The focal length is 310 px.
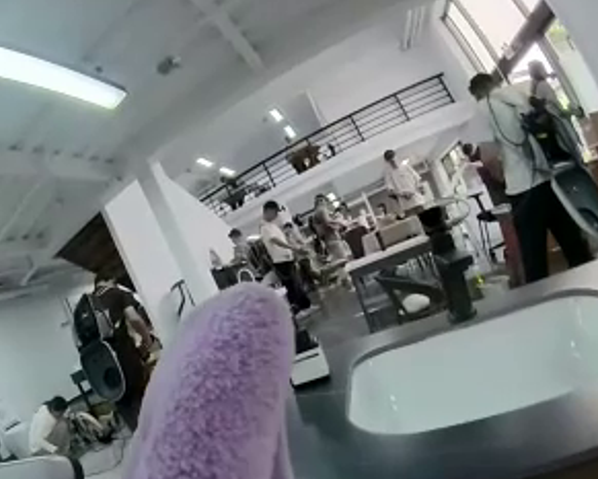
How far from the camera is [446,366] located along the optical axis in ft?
1.440

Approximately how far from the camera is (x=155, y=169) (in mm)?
3213

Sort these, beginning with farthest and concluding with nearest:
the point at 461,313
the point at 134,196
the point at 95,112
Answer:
1. the point at 134,196
2. the point at 95,112
3. the point at 461,313

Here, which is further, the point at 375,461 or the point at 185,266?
the point at 185,266

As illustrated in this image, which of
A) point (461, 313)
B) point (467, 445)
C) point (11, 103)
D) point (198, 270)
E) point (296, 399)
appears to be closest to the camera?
point (467, 445)

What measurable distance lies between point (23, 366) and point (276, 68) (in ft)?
17.237

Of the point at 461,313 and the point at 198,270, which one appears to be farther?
the point at 198,270

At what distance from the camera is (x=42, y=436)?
2.017 metres

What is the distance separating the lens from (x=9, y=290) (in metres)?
3.589

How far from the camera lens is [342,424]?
1.141ft

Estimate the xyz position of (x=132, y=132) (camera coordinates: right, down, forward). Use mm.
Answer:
(-1621, -1220, 3048)

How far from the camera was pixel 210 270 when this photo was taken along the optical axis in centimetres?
334.2

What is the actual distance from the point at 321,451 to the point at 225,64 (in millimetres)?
3326

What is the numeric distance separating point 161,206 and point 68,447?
293.6 cm

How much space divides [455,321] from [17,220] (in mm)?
4260

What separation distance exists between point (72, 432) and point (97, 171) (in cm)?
309.2

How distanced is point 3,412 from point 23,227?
285.2 cm

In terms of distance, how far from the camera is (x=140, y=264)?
3.635 m

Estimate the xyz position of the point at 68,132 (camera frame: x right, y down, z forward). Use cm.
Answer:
(-194.3, -113.3, 240.9)

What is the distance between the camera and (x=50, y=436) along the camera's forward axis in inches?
81.30

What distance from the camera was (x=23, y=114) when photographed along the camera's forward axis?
185.8cm

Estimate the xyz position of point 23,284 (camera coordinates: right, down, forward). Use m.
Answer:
(-4.399, 0.422, 3.789)
